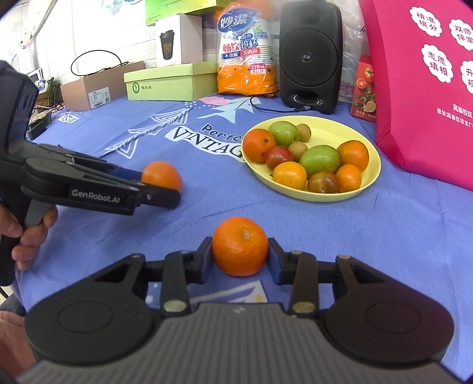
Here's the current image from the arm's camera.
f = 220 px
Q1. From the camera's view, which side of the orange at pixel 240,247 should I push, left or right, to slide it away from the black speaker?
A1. Right.

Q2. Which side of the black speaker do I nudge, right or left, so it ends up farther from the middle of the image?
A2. Left.

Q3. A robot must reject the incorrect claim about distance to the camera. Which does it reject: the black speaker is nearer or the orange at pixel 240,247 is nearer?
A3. The black speaker is nearer.

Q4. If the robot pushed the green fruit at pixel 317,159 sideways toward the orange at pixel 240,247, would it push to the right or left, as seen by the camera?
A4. Left.

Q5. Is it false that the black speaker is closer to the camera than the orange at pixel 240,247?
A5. Yes.

